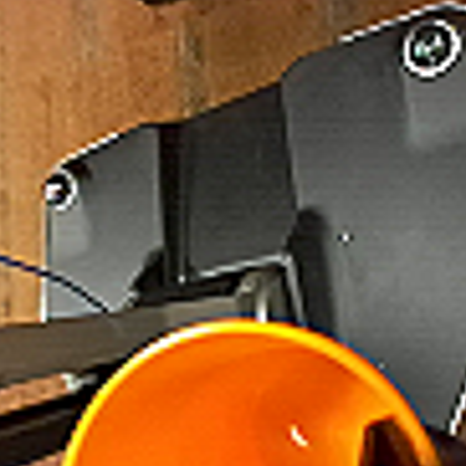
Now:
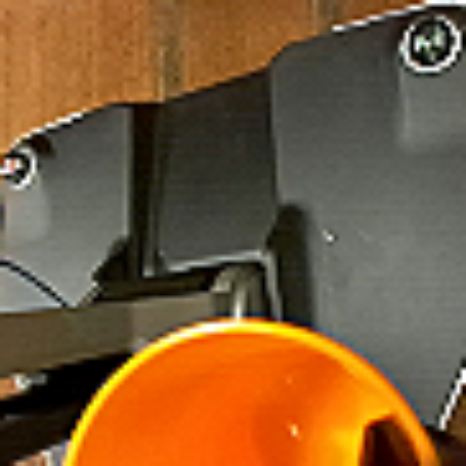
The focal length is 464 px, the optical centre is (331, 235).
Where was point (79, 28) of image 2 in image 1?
[111, 90]
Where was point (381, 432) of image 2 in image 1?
on the gripper
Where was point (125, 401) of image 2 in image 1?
on the gripper
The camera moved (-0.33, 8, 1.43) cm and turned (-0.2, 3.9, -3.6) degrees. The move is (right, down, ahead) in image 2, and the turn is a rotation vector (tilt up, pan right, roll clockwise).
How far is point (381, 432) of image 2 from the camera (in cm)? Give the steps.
In image 1: it moves with the camera, so can't triangulate
Depth by eye ≈ 12.3 cm
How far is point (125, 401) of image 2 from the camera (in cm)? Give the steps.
In image 1: it moves with the camera, so can't triangulate
Depth by eye ≈ 13.8 cm
